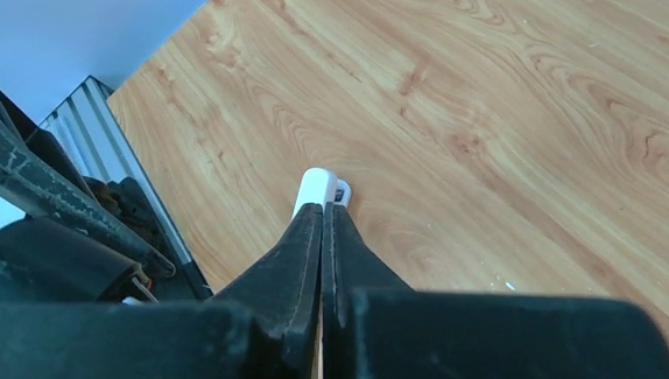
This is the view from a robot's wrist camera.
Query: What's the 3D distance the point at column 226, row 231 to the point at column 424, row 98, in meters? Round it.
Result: approximately 0.24 meters
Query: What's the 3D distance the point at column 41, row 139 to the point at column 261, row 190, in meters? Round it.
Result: approximately 0.37 meters
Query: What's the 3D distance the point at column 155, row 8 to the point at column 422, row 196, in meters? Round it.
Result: approximately 0.48 meters
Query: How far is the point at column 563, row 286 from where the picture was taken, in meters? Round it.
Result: approximately 0.38 meters
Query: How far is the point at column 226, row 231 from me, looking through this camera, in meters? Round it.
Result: approximately 0.52 meters
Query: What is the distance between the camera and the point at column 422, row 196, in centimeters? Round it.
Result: approximately 44 centimeters
